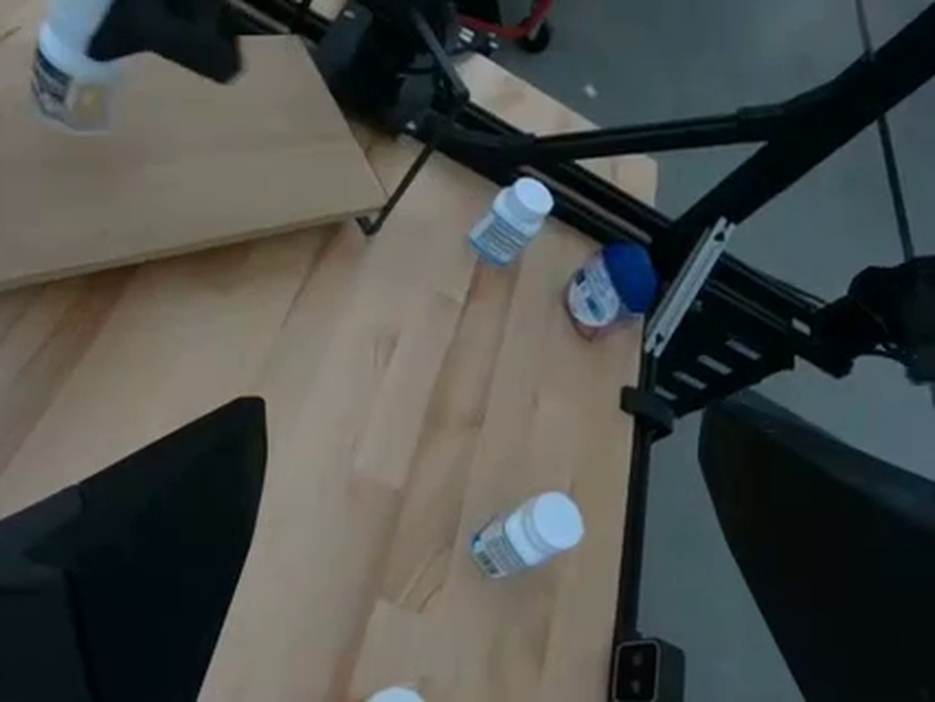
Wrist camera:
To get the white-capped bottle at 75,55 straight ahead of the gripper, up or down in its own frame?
up
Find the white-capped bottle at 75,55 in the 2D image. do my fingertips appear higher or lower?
lower
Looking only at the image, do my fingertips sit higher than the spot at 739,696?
yes
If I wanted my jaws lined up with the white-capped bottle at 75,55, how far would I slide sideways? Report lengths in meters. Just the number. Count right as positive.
-0.221
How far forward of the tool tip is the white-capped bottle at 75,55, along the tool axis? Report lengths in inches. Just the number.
13.6
